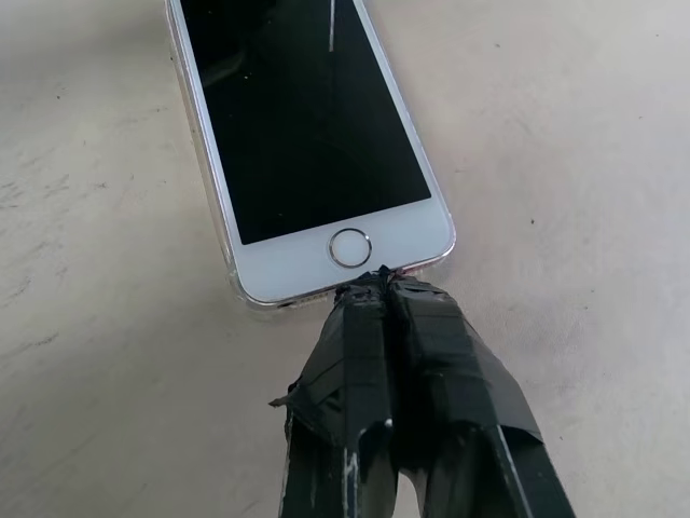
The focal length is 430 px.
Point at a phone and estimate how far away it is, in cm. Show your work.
Pixel: (325, 194)
Opposite edges: (200, 159), (402, 102)
Size in pixels = √((402 − 200)² + (159 − 102)²) = 210 px
Physical size ≈ 5.9 cm
Distance = focal length × physical size / size in pixels = 430 × 5.9 / 210 = 12.1 cm
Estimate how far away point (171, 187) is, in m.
0.116
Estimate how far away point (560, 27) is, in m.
0.149
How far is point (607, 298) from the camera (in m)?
0.122
